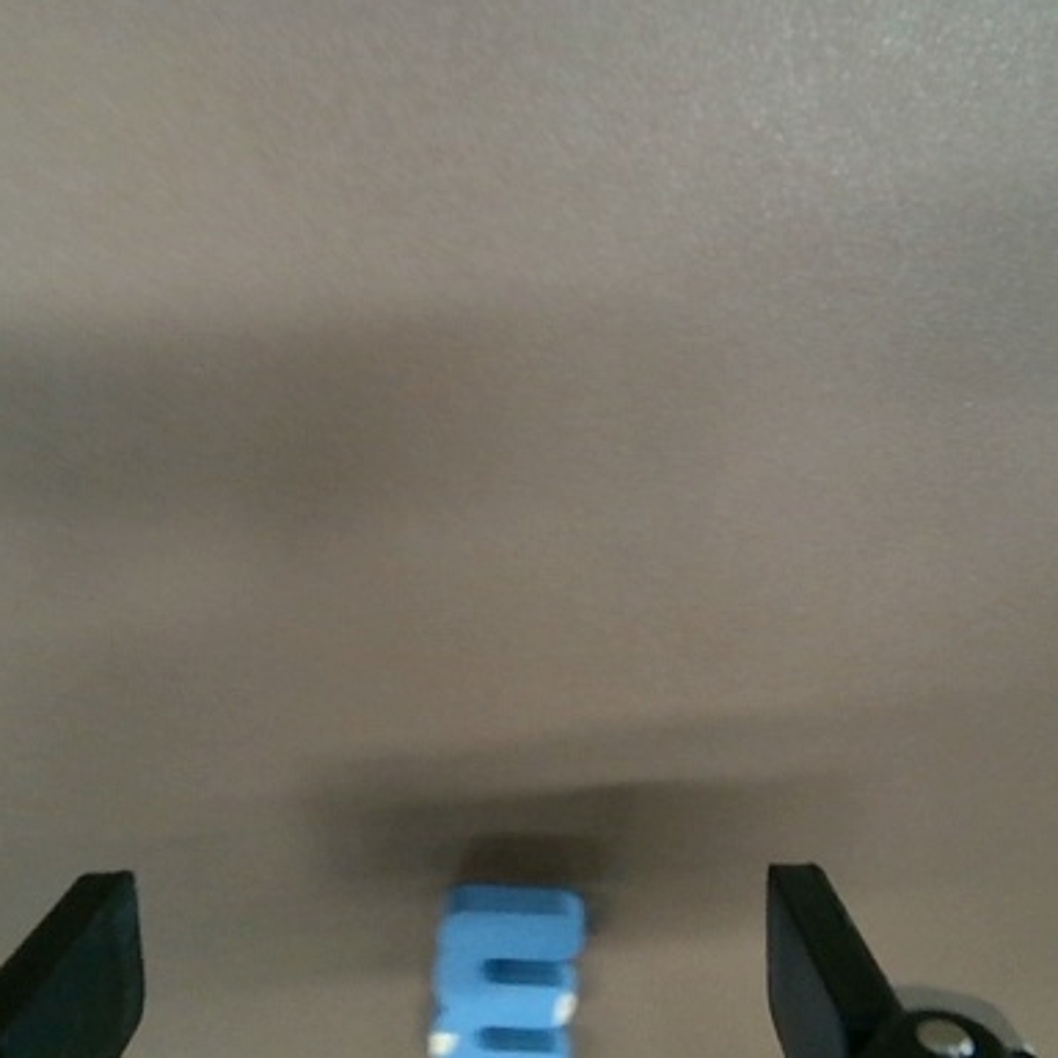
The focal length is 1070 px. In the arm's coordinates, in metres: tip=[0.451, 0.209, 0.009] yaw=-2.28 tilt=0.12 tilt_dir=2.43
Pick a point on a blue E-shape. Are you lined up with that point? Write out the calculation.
Blue E-shape: pixel (508, 938)
Going straight down, the gripper lands at: (459, 833)
Offset right in the image: about 0.008 m
Offset up in the image: about -0.016 m
Image right, in the arm's axes = (cos(yaw), sin(yaw)) = (cos(-2.28), sin(-2.28)) = (-0.651, -0.759)
Image up, in the arm's axes = (-sin(yaw), cos(yaw)) = (0.759, -0.651)
Move = offset right * image right + offset up * image up = 0.008 * (-0.651, -0.759) + (-0.016) * (0.759, -0.651) = (-0.017, 0.004) m
Goal = tip + move = (0.451, 0.209) + (-0.017, 0.004) = (0.434, 0.213) m
Distance to move = sqrt((-0.017)^2 + 0.004^2) = 0.017 m
Lined up (within 0.02 m)? 0.017 < 0.02, so yes
